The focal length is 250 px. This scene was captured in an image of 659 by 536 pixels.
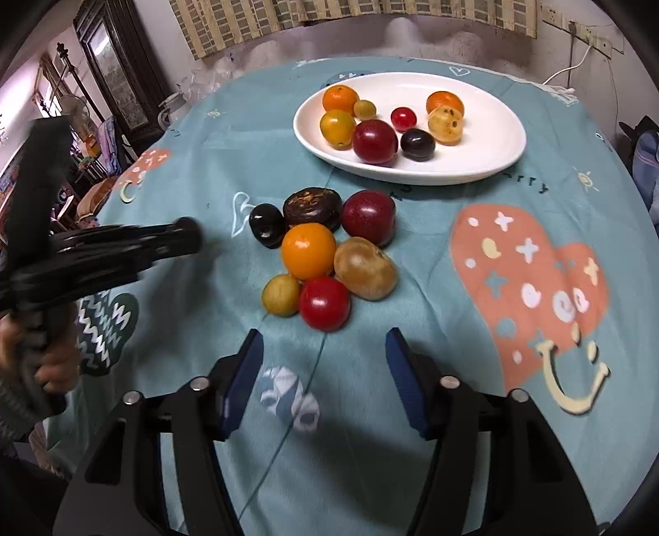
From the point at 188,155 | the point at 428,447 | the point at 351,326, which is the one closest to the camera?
the point at 428,447

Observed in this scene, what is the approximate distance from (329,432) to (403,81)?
407 millimetres

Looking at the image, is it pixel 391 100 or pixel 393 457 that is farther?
pixel 391 100

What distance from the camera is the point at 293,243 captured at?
0.159 m

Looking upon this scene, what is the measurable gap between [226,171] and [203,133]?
168mm

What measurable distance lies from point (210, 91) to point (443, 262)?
1246 millimetres

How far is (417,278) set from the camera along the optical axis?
157 mm

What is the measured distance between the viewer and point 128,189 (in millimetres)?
330

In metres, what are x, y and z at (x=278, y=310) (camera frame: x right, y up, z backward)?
(-0.030, -0.026, -0.155)

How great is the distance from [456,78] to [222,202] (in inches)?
17.04

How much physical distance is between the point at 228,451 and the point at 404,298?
5.98 inches

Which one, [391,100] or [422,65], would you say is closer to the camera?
[391,100]

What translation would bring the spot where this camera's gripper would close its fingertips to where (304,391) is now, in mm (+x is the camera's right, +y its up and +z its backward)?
(-14, -38, -11)

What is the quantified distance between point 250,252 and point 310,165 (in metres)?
0.109

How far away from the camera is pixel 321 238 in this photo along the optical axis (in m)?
0.157

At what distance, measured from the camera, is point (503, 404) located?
0.206ft

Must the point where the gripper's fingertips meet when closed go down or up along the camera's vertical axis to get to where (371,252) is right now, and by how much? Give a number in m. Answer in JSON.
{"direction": "up", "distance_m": 0.046}

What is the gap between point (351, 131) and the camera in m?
0.219

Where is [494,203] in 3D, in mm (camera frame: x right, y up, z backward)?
(140, 55, -173)

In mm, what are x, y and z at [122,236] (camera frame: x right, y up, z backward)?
(-160, 26, -150)

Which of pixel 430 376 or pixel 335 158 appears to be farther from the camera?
pixel 335 158

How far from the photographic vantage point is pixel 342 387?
137 mm

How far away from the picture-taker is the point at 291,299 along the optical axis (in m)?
0.154

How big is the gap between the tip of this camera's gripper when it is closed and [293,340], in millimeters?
34

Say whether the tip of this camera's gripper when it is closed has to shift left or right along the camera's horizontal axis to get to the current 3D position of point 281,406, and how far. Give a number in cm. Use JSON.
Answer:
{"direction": "left", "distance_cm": 2.9}

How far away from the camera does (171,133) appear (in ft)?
1.340

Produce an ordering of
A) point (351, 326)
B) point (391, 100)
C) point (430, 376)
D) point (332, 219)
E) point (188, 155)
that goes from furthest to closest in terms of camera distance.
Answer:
1. point (188, 155)
2. point (391, 100)
3. point (332, 219)
4. point (351, 326)
5. point (430, 376)
